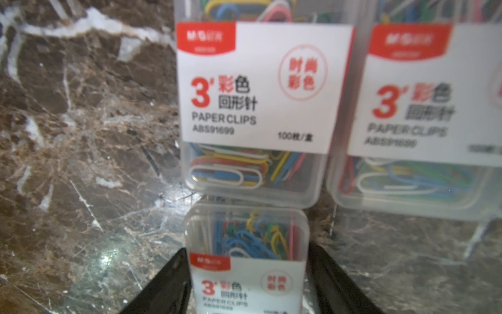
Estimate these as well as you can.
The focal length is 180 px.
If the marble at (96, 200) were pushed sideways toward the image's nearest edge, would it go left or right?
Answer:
left
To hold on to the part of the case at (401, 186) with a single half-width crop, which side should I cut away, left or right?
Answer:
left
